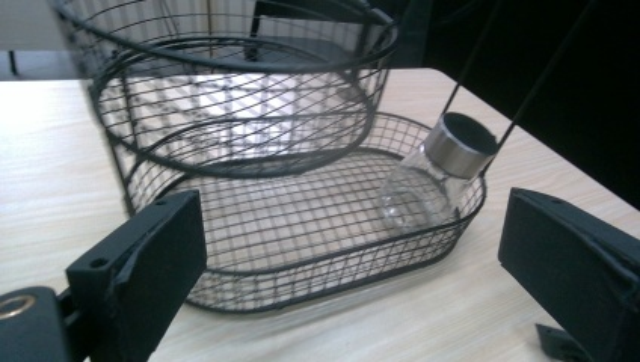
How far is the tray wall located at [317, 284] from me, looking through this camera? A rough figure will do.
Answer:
~10 in
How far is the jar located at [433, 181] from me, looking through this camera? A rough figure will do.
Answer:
~10 in
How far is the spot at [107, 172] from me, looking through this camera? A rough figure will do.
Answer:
~12 in
